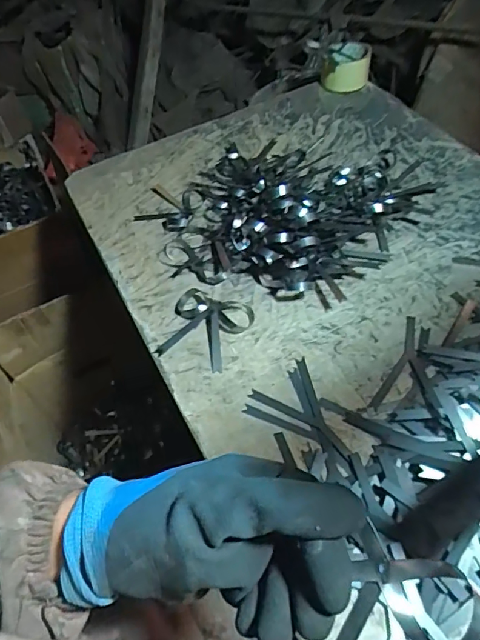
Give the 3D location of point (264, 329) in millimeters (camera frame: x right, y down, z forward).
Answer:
(28, 11, 541)

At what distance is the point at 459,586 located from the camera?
0.369m

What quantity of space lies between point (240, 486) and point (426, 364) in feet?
1.080

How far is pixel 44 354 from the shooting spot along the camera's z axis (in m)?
0.902

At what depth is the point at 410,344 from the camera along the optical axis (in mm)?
517

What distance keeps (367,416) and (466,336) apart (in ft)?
0.469

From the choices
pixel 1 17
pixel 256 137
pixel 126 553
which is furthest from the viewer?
pixel 1 17

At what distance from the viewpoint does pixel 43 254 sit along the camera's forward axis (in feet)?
3.147

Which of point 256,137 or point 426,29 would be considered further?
point 426,29

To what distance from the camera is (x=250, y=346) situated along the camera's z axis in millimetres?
529

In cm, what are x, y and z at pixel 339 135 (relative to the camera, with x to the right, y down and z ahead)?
(15.5, -28.7, 74.9)

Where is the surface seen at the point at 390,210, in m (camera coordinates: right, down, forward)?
(0.195, -0.141, 0.622)

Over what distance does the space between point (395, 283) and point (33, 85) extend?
1489 millimetres

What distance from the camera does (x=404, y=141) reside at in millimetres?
730

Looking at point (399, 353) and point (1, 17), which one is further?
point (1, 17)

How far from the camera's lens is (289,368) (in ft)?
1.673

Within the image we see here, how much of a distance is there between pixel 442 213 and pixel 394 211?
0.069 metres

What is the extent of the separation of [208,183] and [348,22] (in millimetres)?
1061

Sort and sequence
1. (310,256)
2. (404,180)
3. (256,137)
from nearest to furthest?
(310,256), (404,180), (256,137)

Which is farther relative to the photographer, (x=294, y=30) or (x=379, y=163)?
(x=294, y=30)

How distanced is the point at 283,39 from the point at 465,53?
0.567 meters

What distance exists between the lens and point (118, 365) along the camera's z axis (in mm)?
1058

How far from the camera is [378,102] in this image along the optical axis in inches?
31.21
